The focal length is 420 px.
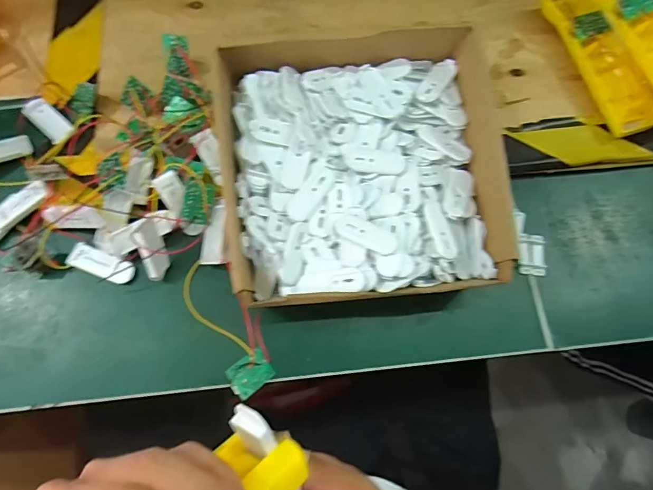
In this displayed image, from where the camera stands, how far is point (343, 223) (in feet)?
1.067

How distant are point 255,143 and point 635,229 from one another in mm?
343

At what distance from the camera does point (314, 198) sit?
1.076ft

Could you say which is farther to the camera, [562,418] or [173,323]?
[562,418]

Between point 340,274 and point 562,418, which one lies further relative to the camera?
point 562,418

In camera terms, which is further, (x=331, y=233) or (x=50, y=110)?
(x=50, y=110)

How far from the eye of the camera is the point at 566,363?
1.020 meters

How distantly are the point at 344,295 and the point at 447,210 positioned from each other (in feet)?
0.359

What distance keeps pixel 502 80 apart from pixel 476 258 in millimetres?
193

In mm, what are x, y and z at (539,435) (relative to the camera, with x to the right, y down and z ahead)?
(523, 470, 1062)

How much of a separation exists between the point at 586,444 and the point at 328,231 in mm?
1084

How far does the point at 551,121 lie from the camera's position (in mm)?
404

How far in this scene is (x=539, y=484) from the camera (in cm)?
105.3

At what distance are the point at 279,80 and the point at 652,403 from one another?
1249 millimetres

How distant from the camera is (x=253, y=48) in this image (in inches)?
13.37

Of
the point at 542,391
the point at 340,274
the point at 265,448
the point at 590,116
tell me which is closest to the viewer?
the point at 265,448

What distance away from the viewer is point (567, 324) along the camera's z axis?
36.3cm

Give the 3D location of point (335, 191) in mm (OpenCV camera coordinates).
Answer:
(7, -42, 335)

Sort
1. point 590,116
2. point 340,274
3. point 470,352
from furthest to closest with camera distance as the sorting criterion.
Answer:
1. point 590,116
2. point 470,352
3. point 340,274

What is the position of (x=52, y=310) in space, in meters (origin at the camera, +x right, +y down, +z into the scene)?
(-0.234, 0.055, 0.354)

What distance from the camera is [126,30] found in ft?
1.367

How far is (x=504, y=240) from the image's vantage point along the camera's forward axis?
0.322 metres

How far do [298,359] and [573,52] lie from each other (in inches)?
15.27
